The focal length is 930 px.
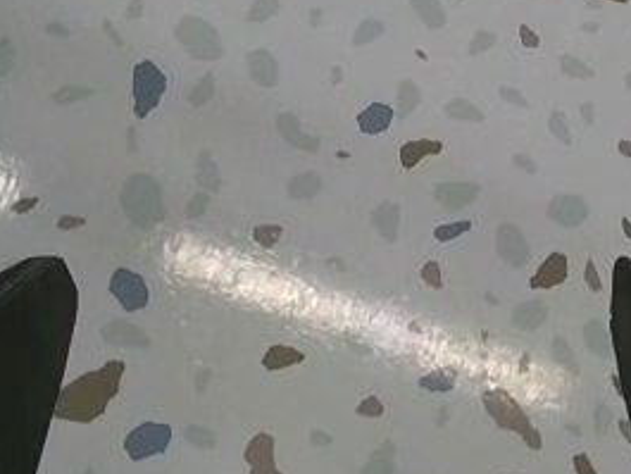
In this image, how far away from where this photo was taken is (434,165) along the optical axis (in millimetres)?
370

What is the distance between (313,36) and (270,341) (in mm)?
119

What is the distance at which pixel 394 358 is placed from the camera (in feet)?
1.17

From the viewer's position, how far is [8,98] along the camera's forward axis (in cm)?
33.0

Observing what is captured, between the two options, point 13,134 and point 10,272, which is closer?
point 10,272

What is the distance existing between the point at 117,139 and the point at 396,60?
0.11 meters

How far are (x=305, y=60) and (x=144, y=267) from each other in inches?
3.96

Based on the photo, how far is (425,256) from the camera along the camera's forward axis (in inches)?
14.34

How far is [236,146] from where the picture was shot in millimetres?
350

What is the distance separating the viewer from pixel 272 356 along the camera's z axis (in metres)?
0.34

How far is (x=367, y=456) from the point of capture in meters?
0.35

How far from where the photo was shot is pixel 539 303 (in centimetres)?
37.5

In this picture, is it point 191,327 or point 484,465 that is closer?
point 191,327

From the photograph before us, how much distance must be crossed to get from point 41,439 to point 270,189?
0.21m

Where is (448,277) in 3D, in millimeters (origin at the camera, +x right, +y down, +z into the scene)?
(53, 15, 366)

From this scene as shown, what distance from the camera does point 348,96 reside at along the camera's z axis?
36.4 centimetres

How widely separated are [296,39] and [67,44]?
86 millimetres

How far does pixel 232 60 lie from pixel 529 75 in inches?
5.03

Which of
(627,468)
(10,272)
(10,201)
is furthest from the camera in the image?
(627,468)

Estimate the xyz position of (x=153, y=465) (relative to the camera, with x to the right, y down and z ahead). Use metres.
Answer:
(-0.054, 0.076, 0.329)

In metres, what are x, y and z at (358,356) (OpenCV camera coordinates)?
(0.016, 0.043, 0.352)

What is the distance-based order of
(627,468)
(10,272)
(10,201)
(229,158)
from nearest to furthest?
(10,272) < (10,201) < (229,158) < (627,468)

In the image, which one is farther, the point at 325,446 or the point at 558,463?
the point at 558,463
